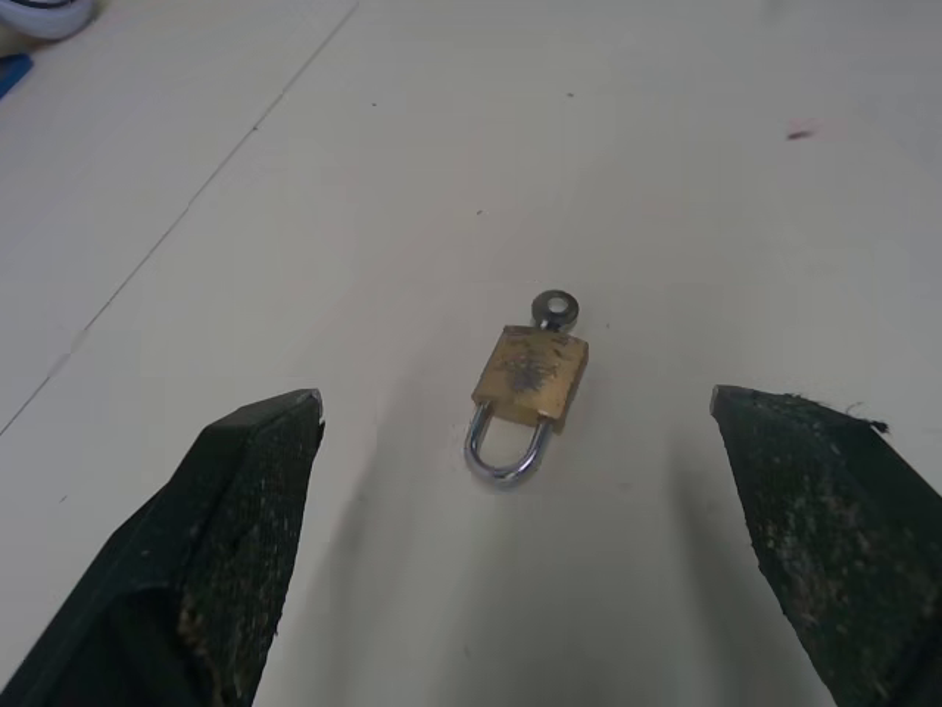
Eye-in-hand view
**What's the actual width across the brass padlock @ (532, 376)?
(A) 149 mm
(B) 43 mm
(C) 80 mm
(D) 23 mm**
(D) 23 mm

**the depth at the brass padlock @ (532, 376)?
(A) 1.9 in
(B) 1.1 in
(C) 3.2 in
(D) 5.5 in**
(D) 5.5 in

